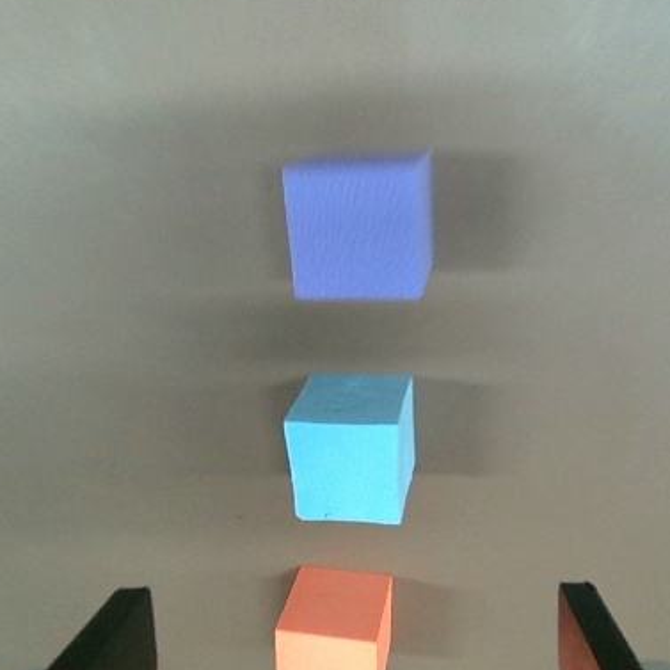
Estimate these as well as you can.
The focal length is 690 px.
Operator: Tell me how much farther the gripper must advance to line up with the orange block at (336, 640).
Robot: 221 millimeters
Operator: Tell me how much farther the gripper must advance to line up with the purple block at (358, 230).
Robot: 148 millimeters
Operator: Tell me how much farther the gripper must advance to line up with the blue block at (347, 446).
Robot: 181 millimeters
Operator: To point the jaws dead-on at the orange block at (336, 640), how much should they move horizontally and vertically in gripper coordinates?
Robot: 25 millimeters to the left, 138 millimeters down
